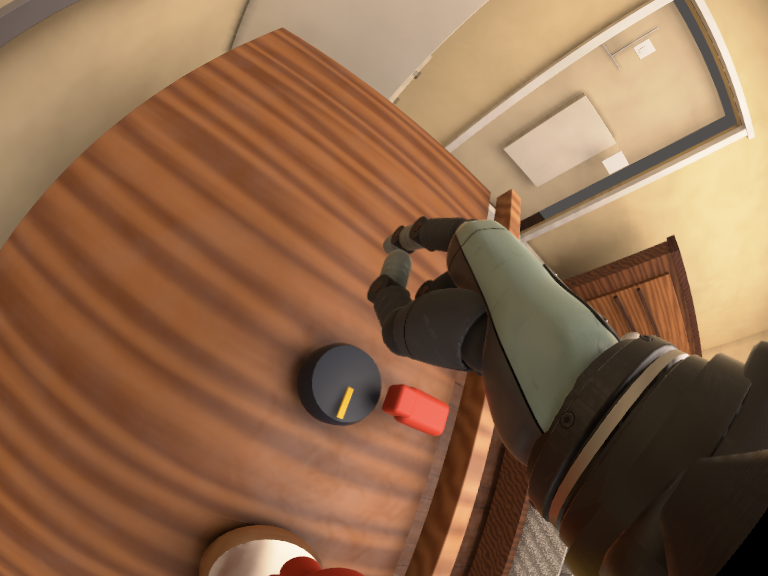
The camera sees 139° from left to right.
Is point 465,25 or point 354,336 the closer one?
point 354,336

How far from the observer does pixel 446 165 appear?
0.511 metres

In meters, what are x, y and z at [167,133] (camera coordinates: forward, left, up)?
(0.254, 0.230, 0.164)

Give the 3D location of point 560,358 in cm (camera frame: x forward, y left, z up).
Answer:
(6.7, -4.3, -1.7)

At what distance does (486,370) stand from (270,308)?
9.14 inches

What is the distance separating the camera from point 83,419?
0.152 meters

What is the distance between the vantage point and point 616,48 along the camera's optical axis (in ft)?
3.606

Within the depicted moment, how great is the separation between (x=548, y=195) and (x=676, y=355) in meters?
2.541

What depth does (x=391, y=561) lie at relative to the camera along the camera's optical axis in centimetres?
25.3

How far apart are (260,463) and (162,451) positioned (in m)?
0.084

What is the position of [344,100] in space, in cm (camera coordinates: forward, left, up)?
(41.9, 6.0, 28.3)

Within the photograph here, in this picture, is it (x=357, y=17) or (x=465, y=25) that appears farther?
(x=465, y=25)

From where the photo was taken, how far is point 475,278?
108mm

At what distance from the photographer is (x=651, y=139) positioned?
1.421 meters

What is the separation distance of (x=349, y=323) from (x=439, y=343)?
22.3cm

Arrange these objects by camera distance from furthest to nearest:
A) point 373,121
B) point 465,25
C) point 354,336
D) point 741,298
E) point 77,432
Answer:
point 741,298, point 465,25, point 373,121, point 354,336, point 77,432

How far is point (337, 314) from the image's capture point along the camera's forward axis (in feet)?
1.030

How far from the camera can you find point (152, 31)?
36.3 cm

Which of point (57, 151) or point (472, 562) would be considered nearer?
point (57, 151)

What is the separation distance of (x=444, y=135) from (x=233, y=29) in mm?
1582

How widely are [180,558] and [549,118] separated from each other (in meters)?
2.305

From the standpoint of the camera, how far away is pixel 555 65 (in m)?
1.231

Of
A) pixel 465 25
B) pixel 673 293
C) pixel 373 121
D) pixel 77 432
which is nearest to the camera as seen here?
pixel 77 432
